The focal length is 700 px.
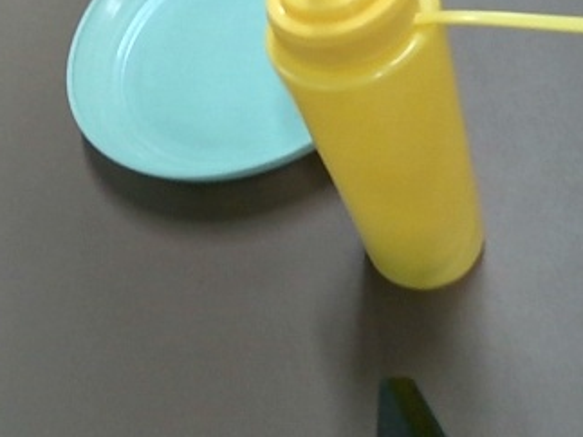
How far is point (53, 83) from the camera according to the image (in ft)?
1.347

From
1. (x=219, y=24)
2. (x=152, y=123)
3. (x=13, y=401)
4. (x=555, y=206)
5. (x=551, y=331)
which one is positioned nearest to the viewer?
(x=551, y=331)

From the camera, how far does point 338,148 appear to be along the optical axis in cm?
20.3

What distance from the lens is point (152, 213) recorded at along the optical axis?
13.52 inches

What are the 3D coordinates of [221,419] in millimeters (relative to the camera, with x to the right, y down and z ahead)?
(-29, 79, 287)

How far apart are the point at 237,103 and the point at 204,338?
11.8 cm

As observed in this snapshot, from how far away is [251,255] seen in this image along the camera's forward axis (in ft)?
1.039

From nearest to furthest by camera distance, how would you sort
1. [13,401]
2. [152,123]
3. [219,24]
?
1. [13,401]
2. [152,123]
3. [219,24]

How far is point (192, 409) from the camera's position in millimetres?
292

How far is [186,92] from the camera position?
0.363 metres

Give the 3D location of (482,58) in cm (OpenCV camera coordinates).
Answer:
(8.9, -7.5, 32.9)

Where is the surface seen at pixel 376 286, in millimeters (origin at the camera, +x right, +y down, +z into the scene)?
(34, 27, 294)

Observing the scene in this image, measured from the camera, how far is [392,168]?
8.20 inches

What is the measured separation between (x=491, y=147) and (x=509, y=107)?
0.85 inches

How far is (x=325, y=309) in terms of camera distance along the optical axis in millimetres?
295

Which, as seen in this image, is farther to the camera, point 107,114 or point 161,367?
point 107,114

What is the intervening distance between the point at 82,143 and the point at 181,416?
6.53 inches

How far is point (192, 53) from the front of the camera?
377mm

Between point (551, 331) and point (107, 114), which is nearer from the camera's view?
point (551, 331)

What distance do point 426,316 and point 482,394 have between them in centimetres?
3.4

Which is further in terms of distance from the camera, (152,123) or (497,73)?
(152,123)

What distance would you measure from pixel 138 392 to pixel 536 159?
19.4cm

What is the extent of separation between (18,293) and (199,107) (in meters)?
0.131
